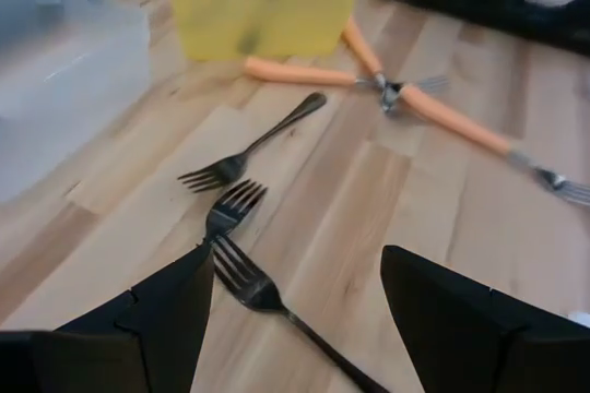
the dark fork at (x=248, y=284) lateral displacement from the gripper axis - 2 cm left
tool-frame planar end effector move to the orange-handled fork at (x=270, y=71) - 1 cm left, then 6 cm up
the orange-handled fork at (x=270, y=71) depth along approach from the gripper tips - 27 cm
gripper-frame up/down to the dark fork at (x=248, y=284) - 7 cm down
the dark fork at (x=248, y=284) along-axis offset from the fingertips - 9 cm
